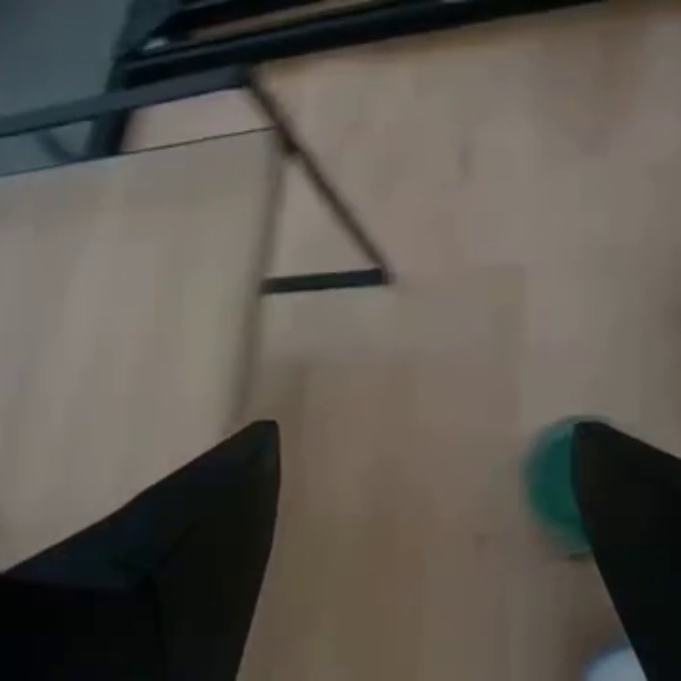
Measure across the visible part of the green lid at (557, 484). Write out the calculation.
Actual span ~ 4.0 cm
Opposite edges: (556, 541), (559, 422)
Span in pixels = sqrt((559 - 556)**2 + (541 - 422)**2) = 119 px
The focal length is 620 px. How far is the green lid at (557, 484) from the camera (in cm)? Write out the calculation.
Depth = focal length * actual span / span in pixels = 620 * 4.0 / 119 = 20.8 cm
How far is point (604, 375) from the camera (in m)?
0.318
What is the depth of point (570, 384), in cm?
32.2
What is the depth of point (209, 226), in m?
0.247
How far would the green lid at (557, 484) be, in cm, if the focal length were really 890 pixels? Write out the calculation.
Depth = focal length * actual span / span in pixels = 890 * 4.0 / 119 = 29.9 cm
